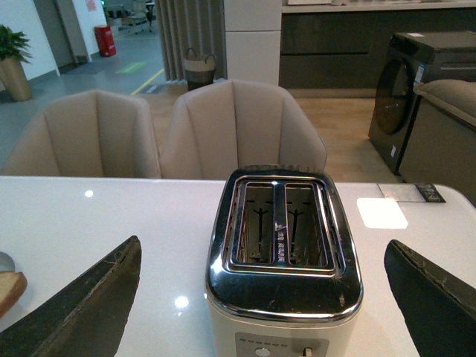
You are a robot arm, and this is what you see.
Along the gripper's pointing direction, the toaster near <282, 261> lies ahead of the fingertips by 14.1 cm.
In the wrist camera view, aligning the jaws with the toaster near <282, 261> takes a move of 3.6 cm to the right and 14.7 cm down.
